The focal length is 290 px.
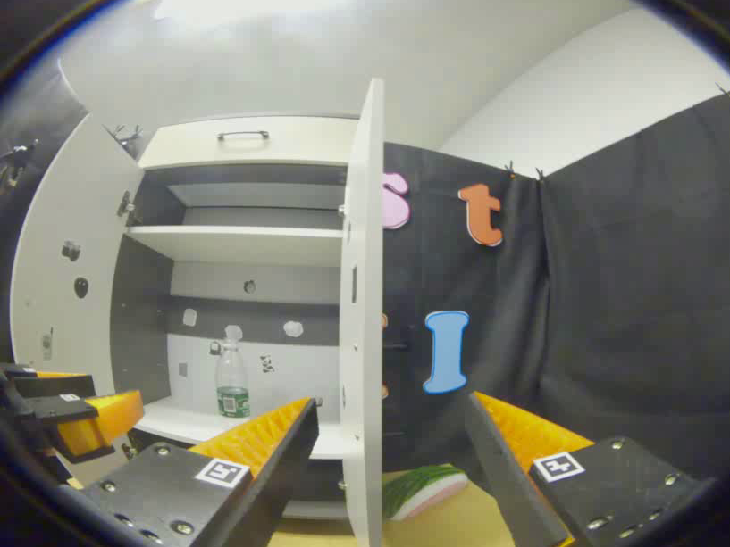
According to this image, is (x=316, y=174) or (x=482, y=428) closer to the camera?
(x=482, y=428)

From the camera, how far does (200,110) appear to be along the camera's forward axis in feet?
5.63

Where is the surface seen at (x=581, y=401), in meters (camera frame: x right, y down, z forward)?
(0.711, 0.487, 0.661)

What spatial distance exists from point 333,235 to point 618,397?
97.1 centimetres

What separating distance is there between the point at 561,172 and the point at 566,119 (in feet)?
1.83

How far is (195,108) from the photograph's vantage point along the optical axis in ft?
5.50

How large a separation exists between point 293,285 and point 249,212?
25.6cm

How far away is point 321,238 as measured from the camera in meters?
0.52

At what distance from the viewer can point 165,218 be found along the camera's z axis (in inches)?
22.94

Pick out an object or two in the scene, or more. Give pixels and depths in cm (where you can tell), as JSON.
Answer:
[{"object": "watermelon-like slice", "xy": [422, 489], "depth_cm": 59.9}, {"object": "table", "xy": [457, 542]}, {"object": "bottle", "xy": [231, 380]}]

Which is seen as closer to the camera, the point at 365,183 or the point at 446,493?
the point at 365,183

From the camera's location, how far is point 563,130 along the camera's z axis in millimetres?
1089

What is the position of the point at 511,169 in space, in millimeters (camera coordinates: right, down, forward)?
(659, -552, 1110)

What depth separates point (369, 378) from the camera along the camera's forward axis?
226 millimetres

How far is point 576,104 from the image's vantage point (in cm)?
97.3

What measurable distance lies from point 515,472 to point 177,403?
0.80 metres

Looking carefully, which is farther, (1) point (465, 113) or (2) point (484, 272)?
(1) point (465, 113)

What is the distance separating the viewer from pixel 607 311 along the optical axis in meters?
0.68
